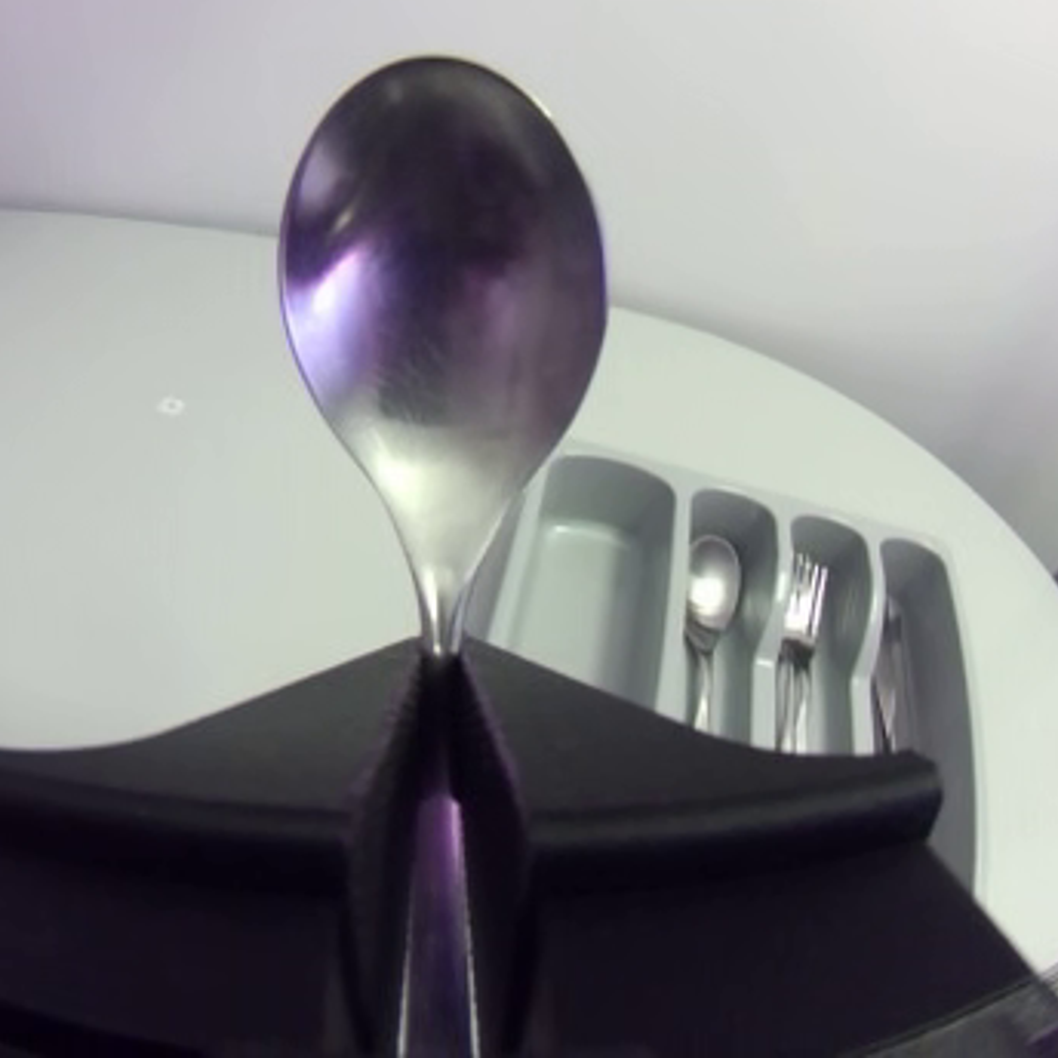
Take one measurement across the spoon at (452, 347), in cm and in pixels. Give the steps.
Actual size ~ 3.8 cm
Endpoints: (320, 407), (603, 280)
Size in the image = sqrt((603 - 320)**2 + (407 - 280)**2) = 310 px
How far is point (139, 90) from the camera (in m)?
0.599
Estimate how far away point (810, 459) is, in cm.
50.4
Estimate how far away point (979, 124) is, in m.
0.413
